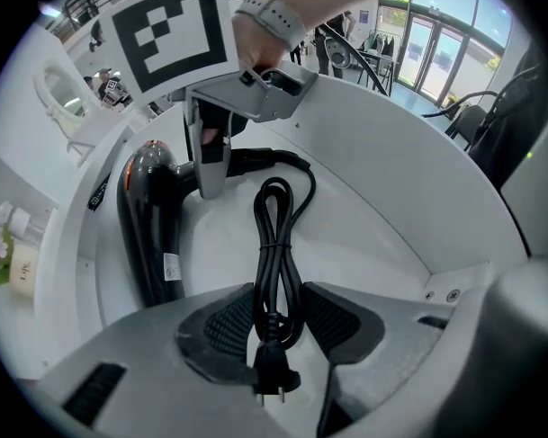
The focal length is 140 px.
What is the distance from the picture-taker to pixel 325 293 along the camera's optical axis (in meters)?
0.072

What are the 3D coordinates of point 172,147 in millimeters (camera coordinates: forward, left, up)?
(265, 249, 173)

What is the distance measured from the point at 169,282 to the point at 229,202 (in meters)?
0.112

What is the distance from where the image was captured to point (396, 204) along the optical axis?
116mm

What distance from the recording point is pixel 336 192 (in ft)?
0.531

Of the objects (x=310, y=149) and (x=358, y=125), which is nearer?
(x=358, y=125)

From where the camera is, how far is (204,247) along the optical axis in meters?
0.149

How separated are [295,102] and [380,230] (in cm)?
17.1

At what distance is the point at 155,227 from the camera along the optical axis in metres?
0.110

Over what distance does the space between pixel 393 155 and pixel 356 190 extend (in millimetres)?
68

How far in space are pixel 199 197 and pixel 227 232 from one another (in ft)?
0.240

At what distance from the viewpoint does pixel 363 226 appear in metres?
0.142

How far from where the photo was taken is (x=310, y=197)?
0.528 ft

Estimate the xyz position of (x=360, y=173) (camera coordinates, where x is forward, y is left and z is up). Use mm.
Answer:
(137, -100, 53)

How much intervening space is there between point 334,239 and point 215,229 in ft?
0.454

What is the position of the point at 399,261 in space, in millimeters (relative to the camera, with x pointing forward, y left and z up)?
(121, -147, -50)

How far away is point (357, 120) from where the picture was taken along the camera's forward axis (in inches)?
3.93

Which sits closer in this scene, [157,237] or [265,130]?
[157,237]

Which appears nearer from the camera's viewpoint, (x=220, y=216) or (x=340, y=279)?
(x=340, y=279)

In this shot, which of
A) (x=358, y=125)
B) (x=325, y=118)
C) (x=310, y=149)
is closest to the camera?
(x=358, y=125)

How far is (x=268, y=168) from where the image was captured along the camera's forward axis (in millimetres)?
186

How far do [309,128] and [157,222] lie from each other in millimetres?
211

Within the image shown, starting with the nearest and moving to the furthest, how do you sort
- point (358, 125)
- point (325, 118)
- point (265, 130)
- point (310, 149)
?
point (358, 125), point (325, 118), point (310, 149), point (265, 130)
